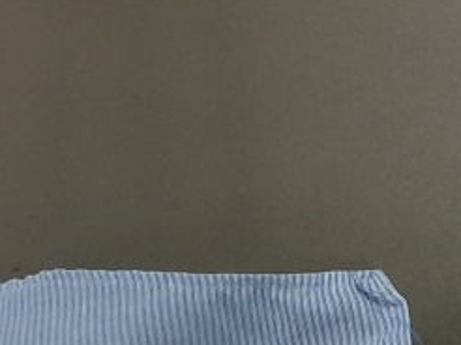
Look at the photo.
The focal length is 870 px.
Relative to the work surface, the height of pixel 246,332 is 0.0 in.
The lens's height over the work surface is 12.1 in.
